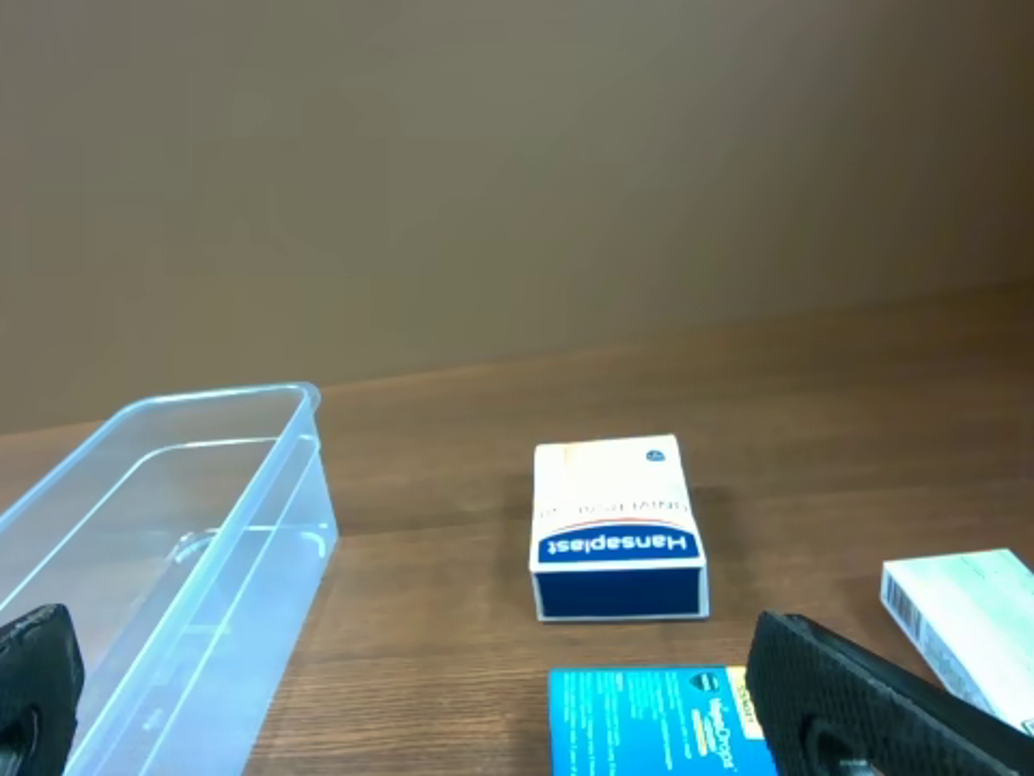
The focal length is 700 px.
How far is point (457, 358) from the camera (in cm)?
62.8
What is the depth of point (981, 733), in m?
0.062
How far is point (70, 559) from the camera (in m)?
0.362
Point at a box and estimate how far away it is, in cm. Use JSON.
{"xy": [619, 557], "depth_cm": 32.0}
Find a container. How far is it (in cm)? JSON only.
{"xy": [169, 535], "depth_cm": 44.3}
